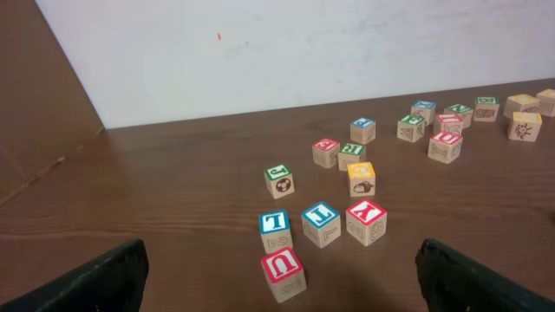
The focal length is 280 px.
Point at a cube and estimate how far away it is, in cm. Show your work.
Pixel: (321, 217)
Edges: (310, 207), (332, 240)
Size in pixels = sqrt((332 - 310)**2 + (240 - 207)**2) = 40 px
Physical size ~ 4.1 cm
Depth = focal length * physical size / size in pixels = 280 * 4.1 / 40 = 28.7 cm
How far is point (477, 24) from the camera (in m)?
0.50
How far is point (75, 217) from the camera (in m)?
0.41
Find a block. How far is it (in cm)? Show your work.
Pixel: (367, 215)
Edges: (350, 207), (382, 235)
Size in pixels = sqrt((382 - 350)**2 + (235 - 207)**2) = 43 px
Physical size ~ 4.3 cm
Depth = focal length * physical size / size in pixels = 280 * 4.3 / 43 = 28.0 cm
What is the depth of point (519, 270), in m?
0.24
